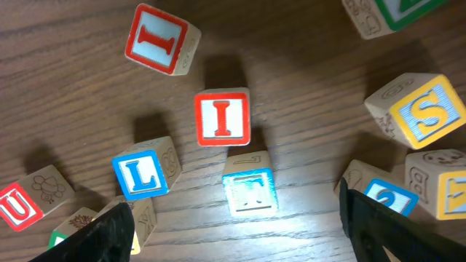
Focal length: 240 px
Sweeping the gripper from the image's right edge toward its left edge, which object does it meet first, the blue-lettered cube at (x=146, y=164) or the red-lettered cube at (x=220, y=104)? The red-lettered cube
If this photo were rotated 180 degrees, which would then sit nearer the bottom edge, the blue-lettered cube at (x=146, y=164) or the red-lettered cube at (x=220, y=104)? The red-lettered cube
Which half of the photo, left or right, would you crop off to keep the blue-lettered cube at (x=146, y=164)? Right
